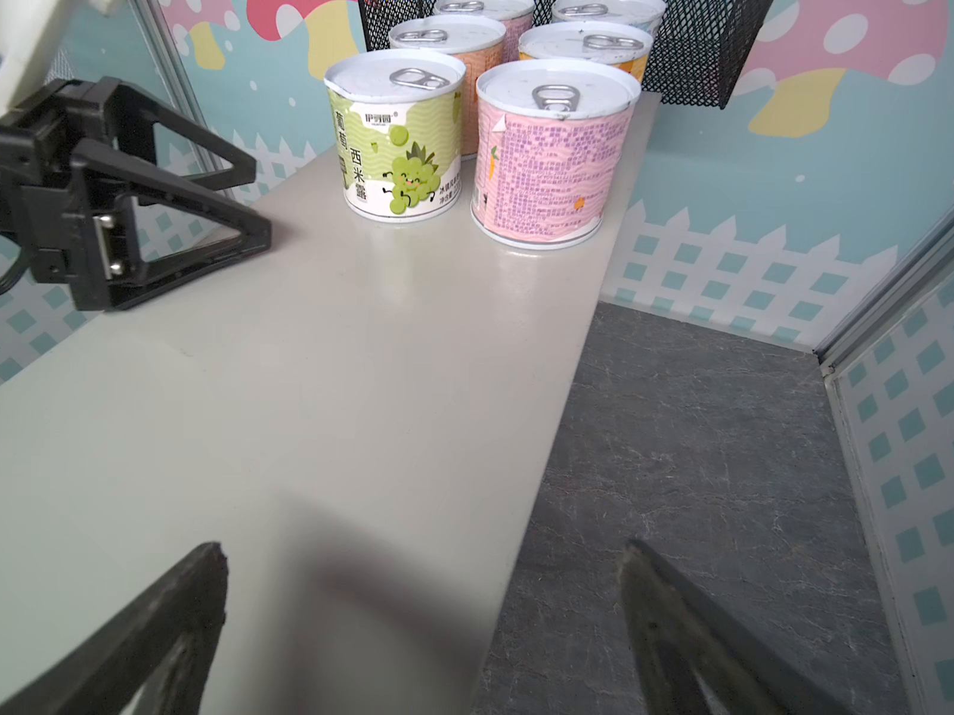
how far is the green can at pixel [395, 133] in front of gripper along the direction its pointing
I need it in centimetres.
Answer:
16 cm along the approach axis.
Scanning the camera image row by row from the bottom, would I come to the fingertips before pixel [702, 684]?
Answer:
No.
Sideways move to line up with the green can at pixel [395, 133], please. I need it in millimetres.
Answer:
Best guess: 11 mm to the left.
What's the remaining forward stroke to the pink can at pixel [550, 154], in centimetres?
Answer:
Roughly 13 cm.
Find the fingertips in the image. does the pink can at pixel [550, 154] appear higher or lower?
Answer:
In the image, the pink can at pixel [550, 154] appears higher than the fingertips.
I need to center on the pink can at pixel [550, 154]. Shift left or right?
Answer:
Right!
